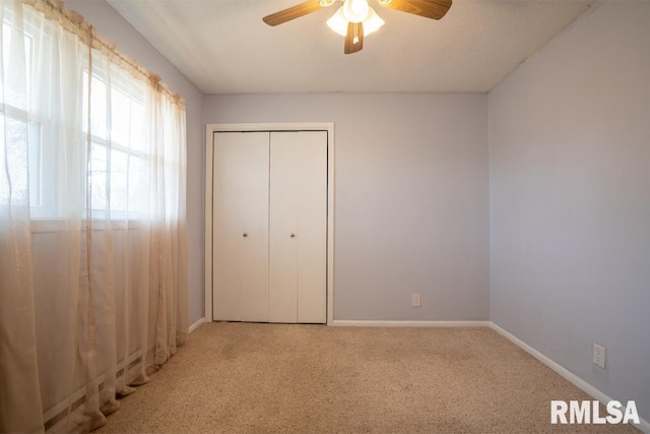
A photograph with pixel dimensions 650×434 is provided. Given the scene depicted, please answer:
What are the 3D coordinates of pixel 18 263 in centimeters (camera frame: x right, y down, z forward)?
(-123, 19, 109)

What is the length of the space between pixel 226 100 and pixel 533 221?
310 cm

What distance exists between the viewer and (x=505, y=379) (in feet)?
6.07

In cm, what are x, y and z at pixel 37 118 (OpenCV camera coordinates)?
(-129, -44, 122)

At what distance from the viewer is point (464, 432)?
54.4 inches

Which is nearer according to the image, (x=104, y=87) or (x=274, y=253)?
(x=104, y=87)

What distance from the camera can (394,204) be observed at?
9.36 feet

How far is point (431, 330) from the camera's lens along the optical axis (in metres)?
2.71

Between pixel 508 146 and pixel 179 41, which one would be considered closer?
pixel 179 41

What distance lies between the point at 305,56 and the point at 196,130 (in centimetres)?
135

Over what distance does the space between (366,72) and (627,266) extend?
88.5 inches

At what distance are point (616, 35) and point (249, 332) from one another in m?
3.38

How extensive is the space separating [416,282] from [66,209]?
2771 millimetres

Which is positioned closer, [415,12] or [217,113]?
[415,12]

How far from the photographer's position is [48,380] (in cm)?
128

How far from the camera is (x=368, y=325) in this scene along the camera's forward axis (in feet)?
9.27

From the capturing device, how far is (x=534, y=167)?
2.20m

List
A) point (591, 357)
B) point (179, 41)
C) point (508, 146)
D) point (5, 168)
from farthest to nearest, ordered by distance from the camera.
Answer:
point (508, 146), point (179, 41), point (591, 357), point (5, 168)

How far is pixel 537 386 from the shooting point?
1770 millimetres

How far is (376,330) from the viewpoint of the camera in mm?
2725

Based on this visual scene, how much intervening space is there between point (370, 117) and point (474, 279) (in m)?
2.00

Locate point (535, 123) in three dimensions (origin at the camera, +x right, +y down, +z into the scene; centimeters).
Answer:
(168, -75, 218)

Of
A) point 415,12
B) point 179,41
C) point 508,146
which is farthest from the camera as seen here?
point 508,146
